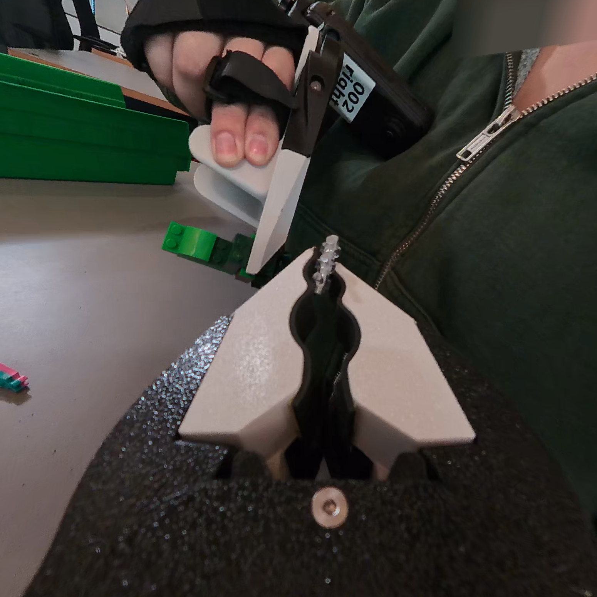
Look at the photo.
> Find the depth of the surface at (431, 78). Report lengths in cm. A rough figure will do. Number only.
22
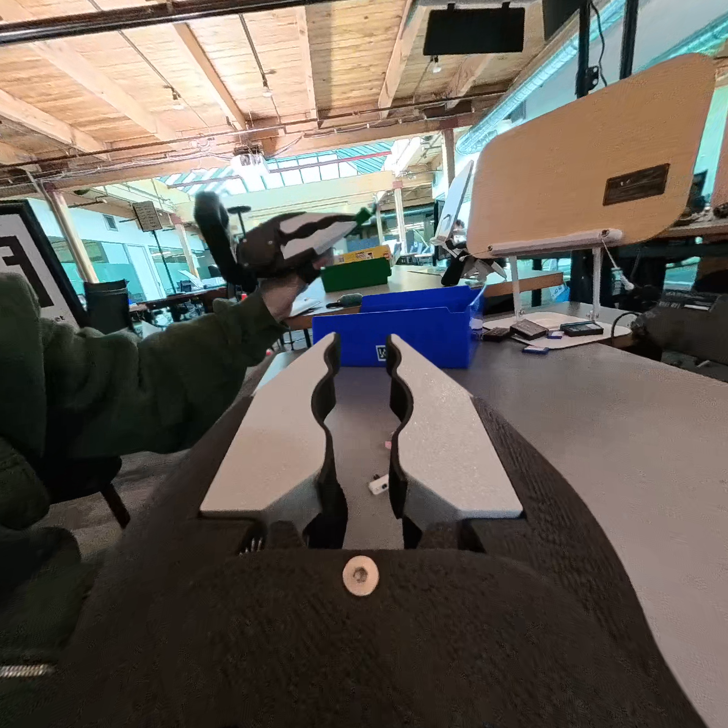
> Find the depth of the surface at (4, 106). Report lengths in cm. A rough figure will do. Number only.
356
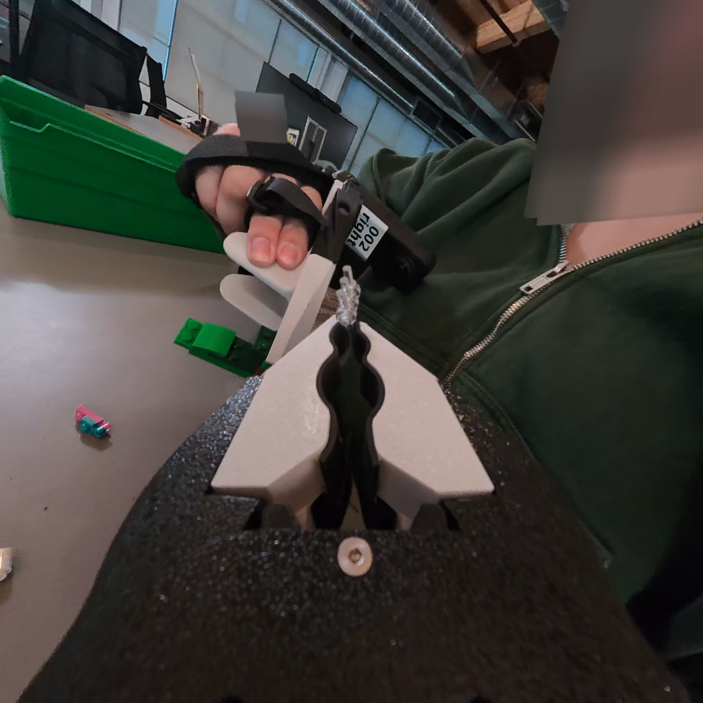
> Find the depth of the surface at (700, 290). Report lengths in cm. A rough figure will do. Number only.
14
